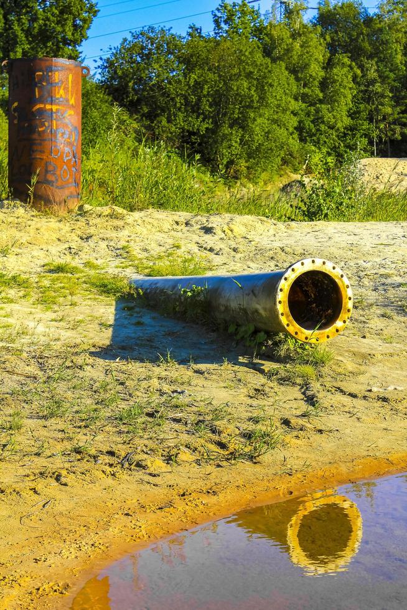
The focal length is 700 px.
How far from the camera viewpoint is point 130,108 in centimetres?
2844

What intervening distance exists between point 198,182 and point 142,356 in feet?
27.9

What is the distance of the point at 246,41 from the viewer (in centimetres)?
2922

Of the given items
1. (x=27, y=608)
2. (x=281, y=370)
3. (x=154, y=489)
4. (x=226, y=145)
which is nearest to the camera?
(x=27, y=608)

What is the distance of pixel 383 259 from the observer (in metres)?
7.80

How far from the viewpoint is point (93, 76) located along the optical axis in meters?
28.6

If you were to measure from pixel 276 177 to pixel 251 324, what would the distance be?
2609 cm

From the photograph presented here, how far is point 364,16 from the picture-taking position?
1981 inches

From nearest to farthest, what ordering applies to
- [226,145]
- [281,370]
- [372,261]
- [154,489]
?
[154,489] < [281,370] < [372,261] < [226,145]

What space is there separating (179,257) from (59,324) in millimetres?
2234

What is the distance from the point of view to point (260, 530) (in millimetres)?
2916

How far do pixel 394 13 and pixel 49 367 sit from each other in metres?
53.0

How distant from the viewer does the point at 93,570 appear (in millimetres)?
2535

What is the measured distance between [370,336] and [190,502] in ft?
9.95

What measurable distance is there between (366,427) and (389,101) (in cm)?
4323

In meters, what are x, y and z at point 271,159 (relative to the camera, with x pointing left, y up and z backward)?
(-2.75, 5.92, -28.62)

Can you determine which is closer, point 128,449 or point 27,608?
point 27,608

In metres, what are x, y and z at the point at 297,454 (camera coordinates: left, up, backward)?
(-0.49, -0.78, -3.68)

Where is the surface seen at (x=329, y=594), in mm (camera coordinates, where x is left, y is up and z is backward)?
(-437, -1004, -2434)

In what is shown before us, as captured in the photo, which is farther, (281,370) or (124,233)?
(124,233)

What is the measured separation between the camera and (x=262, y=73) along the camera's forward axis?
27609 mm

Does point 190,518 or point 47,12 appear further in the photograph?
point 47,12

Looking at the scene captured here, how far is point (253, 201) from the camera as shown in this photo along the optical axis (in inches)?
441
